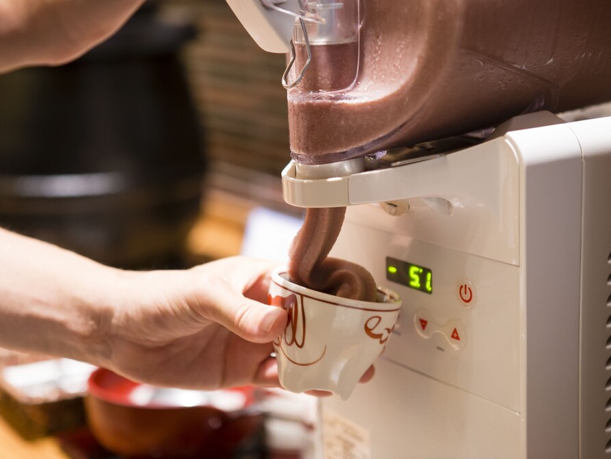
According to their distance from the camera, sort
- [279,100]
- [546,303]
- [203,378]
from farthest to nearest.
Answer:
[279,100], [203,378], [546,303]

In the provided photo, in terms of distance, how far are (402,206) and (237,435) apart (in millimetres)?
426

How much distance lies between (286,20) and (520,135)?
6.8 inches

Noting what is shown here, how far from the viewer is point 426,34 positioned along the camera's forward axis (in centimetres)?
49

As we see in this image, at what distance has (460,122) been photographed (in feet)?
1.81

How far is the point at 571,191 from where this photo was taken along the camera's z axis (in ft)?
1.73

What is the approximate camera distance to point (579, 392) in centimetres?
56

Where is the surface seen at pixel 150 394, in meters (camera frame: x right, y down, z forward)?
(-0.20, 0.21, 1.01)

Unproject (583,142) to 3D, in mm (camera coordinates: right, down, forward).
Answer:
(185, -58, 528)

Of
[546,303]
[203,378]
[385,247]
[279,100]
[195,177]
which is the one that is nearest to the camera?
[546,303]

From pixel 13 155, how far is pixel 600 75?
111 cm

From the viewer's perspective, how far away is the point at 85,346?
2.48 ft

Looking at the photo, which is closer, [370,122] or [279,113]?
[370,122]

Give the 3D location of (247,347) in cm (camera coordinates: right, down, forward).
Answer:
(-6, 11, 77)

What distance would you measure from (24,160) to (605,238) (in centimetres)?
113

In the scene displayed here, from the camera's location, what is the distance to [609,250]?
56 centimetres

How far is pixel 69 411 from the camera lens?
39.6 inches

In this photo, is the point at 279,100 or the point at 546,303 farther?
the point at 279,100

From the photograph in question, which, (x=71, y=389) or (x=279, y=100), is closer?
(x=71, y=389)

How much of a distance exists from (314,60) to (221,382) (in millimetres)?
364

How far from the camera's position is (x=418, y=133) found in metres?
0.54

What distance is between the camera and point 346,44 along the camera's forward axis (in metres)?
0.55

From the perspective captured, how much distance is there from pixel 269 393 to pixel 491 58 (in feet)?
1.93
